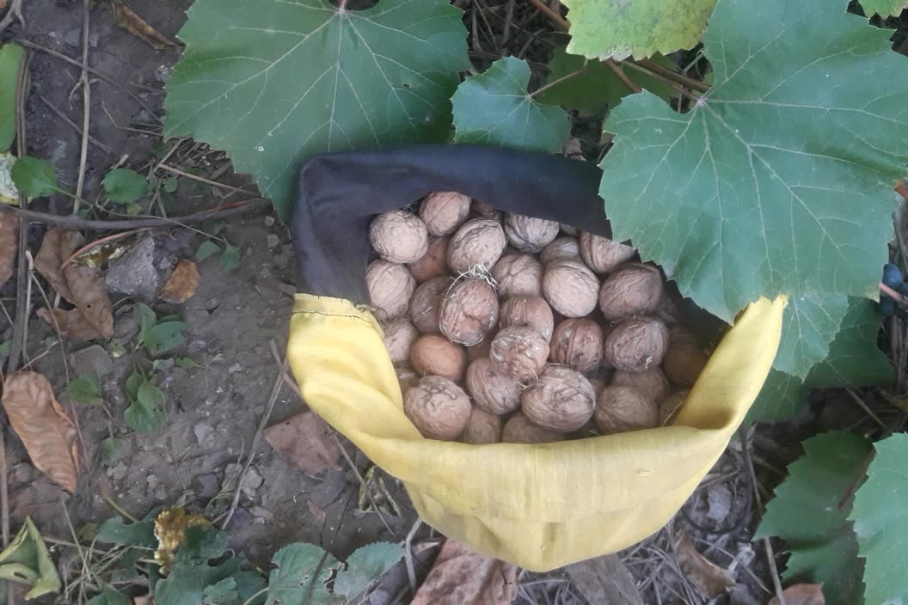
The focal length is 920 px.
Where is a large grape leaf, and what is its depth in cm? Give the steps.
Position in the image: (821, 515)
Edges: (824, 433), (825, 601)
Span in pixels = √((825 - 824)² + (601 - 433)²) = 168 px
Physical span ≈ 10.0 cm
Distance from the camera = focal length × physical span / span in pixels = 920 × 10.0 / 168 = 54.8 cm
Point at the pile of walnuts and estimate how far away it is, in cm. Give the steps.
Position in the image: (525, 327)
Edges: (366, 271), (690, 384)
Span in pixels = √((690 - 366)² + (384 - 271)²) = 343 px
Physical span ≈ 18.3 cm
Distance from the camera = focal length × physical span / span in pixels = 920 × 18.3 / 343 = 49.1 cm
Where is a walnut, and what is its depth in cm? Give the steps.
Position in the image: (559, 400)
Edges: (521, 401), (596, 398)
Span in pixels = √((596 - 521)² + (401 - 398)²) = 75 px
Physical span ≈ 3.8 cm
Distance from the camera = focal length × physical span / span in pixels = 920 × 3.8 / 75 = 46.6 cm
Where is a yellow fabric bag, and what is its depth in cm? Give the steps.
Position in the image: (530, 479)
Edges: (309, 404), (714, 461)
Span in pixels = √((714 - 309)² + (461 - 404)²) = 409 px
Physical span ≈ 19.1 cm
Distance from the camera = focal length × physical span / span in pixels = 920 × 19.1 / 409 = 43.0 cm
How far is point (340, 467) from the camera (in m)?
0.555
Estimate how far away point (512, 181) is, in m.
0.458
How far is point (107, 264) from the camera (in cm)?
57.3
